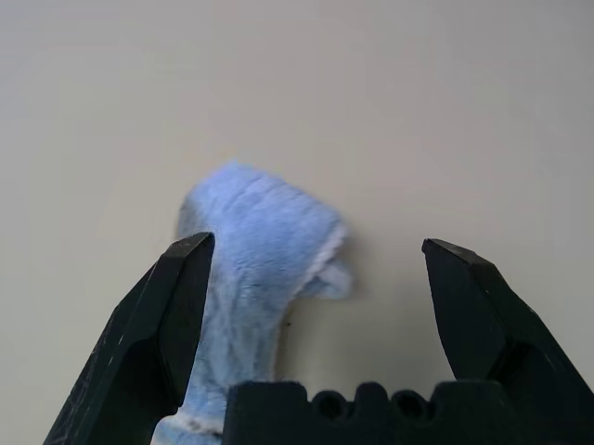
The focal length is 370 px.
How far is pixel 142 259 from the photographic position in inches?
9.60

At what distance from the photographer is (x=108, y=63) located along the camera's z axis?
31.3 centimetres

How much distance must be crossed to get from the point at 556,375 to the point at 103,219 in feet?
0.865

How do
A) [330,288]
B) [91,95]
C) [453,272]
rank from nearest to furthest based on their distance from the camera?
[453,272]
[330,288]
[91,95]

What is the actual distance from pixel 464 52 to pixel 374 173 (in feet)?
0.500

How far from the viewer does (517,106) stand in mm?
294

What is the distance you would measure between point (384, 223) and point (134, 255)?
0.172m

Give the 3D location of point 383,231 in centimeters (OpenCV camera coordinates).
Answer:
(6.3, 0.6, 25.2)

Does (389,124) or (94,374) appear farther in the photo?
(389,124)

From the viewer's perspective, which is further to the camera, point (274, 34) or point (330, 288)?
point (274, 34)

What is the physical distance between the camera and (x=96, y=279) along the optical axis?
0.239 meters

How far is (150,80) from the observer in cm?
30.5

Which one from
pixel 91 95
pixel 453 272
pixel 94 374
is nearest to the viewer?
pixel 94 374

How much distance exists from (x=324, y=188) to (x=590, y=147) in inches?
8.23

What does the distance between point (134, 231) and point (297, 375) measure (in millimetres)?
145

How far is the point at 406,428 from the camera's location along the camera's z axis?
0.185 ft

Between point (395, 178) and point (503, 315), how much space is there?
19.6 cm

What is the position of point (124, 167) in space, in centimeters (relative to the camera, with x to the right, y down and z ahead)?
(-12.5, -4.1, 27.3)

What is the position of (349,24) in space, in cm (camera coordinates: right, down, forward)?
(5.2, -18.0, 33.0)

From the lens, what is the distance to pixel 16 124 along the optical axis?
28.8 centimetres

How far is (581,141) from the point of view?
28.0cm

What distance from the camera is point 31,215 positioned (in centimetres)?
25.7

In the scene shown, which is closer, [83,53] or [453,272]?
[453,272]
